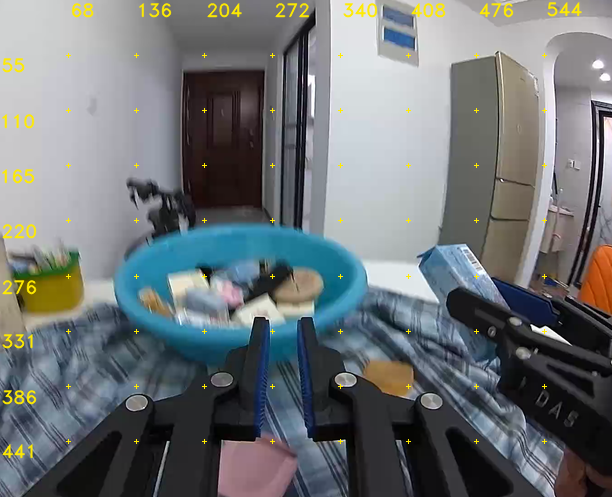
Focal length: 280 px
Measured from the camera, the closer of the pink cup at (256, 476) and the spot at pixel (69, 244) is the pink cup at (256, 476).
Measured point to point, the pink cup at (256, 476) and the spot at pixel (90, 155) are 1.4 meters apart.
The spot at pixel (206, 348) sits 0.3 meters from the camera.
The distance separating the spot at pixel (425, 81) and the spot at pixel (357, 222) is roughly 1.1 meters.
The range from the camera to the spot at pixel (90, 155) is 1.0 meters.
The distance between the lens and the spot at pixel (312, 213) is 1.9 meters.
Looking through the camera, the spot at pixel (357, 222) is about 1.8 meters away.
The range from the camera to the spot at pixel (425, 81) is 1.5 meters.
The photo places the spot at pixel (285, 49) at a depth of 2.5 meters.
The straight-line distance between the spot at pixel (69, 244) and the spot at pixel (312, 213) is 1.5 meters.
